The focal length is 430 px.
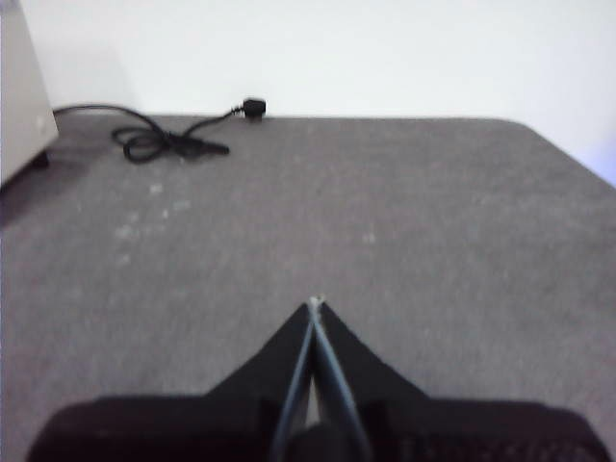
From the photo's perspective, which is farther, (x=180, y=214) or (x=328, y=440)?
(x=180, y=214)

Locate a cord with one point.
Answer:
[159,140]

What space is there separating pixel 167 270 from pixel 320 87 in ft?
1.48

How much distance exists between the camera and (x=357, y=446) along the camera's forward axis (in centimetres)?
7.4

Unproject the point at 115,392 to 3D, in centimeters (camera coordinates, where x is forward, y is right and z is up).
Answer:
(26.3, -12.1, -9.8)

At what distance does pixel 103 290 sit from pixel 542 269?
371 mm

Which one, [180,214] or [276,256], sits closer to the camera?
[276,256]

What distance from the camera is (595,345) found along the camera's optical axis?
313mm

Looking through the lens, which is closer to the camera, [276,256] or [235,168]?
[276,256]

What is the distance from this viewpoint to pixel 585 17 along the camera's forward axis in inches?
26.43

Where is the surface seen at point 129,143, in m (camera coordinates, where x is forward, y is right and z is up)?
(0.569, -0.243, 0.112)

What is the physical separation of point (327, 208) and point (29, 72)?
0.35 metres

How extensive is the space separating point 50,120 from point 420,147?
0.48 meters

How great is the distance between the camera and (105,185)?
494 millimetres

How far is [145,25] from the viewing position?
25.24 inches

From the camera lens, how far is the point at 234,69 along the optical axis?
68.3 centimetres

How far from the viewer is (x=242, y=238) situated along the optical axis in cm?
41.2

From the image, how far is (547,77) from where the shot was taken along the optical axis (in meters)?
0.72
